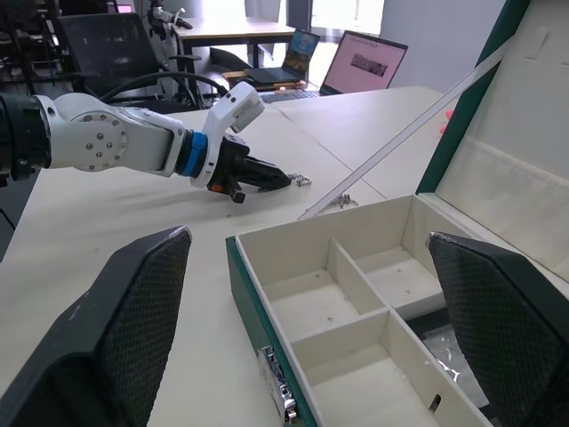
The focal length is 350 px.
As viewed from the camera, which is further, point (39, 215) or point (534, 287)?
point (39, 215)

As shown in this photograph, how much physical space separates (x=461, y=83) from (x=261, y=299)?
0.688 ft

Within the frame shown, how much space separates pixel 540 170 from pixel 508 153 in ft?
0.081

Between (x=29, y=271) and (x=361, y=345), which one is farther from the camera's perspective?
(x=29, y=271)

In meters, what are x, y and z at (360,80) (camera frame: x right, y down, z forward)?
(0.239, -0.409, 1.071)

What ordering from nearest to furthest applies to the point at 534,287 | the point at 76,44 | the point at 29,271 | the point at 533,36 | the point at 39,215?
the point at 534,287
the point at 533,36
the point at 29,271
the point at 39,215
the point at 76,44

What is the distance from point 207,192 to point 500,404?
1.258 ft

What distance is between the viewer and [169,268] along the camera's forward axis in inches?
3.26

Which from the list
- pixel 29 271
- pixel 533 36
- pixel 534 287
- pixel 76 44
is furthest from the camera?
pixel 76 44

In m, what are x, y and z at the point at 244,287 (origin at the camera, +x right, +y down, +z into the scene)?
(-0.024, 0.048, 0.222)

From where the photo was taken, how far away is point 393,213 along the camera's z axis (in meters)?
0.301

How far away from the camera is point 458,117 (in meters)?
0.272

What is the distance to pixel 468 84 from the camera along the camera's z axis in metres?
0.253

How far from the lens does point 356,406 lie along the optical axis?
0.208 metres

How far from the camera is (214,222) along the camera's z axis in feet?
1.216

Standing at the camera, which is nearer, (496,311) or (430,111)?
(496,311)

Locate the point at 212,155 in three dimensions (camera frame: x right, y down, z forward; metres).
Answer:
(-0.072, -0.058, 0.354)

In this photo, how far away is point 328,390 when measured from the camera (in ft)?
0.708

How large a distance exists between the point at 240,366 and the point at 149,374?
0.175 meters

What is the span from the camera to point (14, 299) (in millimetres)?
284

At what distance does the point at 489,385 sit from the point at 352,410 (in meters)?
0.154

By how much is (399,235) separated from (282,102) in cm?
49.0

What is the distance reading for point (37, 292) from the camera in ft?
0.951
